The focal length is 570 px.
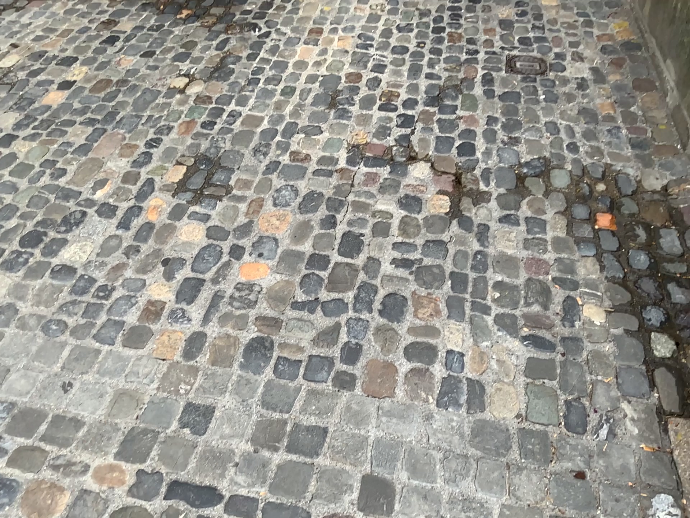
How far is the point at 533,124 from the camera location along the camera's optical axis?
255 cm

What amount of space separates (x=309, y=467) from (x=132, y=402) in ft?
1.79

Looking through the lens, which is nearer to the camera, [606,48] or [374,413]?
[374,413]

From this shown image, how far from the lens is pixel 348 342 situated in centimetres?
175

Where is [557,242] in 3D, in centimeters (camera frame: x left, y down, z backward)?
(-78, -6, -204)

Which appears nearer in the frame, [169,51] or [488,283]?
[488,283]

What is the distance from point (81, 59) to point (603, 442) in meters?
2.99

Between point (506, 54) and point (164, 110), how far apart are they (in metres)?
1.75

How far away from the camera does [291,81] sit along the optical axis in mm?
2830

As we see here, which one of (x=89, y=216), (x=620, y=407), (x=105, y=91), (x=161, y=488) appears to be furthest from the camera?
(x=105, y=91)

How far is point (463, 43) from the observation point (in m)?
3.06

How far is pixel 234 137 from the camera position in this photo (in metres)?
2.51

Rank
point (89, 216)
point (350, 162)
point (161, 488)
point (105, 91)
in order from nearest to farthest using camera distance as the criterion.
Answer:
1. point (161, 488)
2. point (89, 216)
3. point (350, 162)
4. point (105, 91)

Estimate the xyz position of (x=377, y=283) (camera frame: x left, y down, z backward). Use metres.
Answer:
(-0.13, 0.08, -1.91)

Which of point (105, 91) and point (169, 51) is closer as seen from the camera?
point (105, 91)

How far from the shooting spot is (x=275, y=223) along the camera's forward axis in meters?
2.11

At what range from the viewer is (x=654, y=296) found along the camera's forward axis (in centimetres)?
184

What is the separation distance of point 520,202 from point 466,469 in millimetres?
1105

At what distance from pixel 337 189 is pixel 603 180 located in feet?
3.47

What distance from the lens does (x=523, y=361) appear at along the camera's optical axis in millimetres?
1689

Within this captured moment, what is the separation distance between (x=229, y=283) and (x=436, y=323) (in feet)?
2.28

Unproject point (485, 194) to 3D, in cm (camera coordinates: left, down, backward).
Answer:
(-57, -25, -222)

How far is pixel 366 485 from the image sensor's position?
4.72 ft
